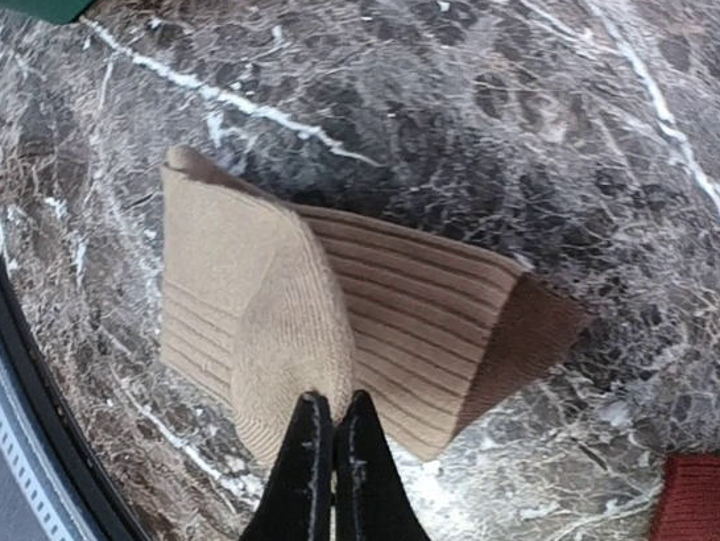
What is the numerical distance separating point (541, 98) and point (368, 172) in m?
0.077

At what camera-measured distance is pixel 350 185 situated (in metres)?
0.184

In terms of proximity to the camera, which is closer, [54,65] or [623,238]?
[623,238]

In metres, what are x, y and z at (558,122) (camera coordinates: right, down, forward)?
(0.077, -0.056, 0.157)

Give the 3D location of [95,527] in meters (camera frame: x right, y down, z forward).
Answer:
(-0.178, 0.178, 0.239)

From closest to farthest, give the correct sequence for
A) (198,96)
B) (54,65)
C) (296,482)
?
(296,482)
(198,96)
(54,65)

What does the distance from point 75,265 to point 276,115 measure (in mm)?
160

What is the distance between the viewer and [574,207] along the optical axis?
15.6cm

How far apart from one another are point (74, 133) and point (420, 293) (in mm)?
247

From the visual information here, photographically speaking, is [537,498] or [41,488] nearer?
[537,498]

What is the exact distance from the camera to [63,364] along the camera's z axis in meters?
0.247

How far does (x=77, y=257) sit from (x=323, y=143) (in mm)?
174

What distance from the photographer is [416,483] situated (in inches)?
6.81

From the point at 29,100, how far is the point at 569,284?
15.04 inches

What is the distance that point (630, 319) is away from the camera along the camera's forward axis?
0.485 ft

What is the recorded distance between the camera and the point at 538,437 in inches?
6.22

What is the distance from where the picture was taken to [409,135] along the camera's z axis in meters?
0.177

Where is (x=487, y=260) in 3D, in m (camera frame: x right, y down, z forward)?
(0.045, -0.003, 0.156)

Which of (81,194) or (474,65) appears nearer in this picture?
(474,65)

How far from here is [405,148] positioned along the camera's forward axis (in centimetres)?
17.7

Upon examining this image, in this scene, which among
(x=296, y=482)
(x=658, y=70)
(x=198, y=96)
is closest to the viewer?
(x=296, y=482)

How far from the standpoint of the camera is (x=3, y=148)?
0.931 feet

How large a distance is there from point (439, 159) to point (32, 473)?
14.06 inches
